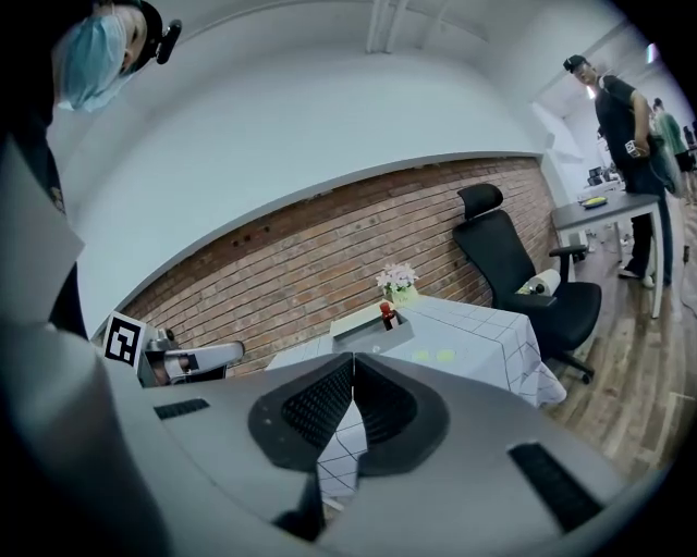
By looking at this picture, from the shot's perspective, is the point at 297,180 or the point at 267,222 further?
the point at 267,222

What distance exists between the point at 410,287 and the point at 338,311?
1.231ft

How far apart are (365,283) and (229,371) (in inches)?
37.91

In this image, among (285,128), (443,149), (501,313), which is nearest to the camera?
(501,313)

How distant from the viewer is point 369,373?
0.086 m

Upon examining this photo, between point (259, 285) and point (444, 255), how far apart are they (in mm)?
1052

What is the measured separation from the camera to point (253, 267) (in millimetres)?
796

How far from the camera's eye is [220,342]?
0.769 m

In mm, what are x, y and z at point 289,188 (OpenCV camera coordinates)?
(-282, -402, 680)

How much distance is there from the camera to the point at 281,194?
2.221 feet

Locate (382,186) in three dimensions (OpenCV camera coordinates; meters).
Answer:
(0.185, -0.513, 0.866)

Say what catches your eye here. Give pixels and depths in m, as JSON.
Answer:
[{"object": "bottle", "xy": [387, 314], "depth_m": 0.507}]

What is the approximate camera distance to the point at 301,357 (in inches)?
25.12

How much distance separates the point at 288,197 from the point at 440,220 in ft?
2.819

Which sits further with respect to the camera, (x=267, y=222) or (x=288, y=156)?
(x=267, y=222)

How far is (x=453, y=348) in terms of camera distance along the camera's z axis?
12.67 inches

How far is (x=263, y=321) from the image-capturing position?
796 millimetres

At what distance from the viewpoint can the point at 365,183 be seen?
856 millimetres
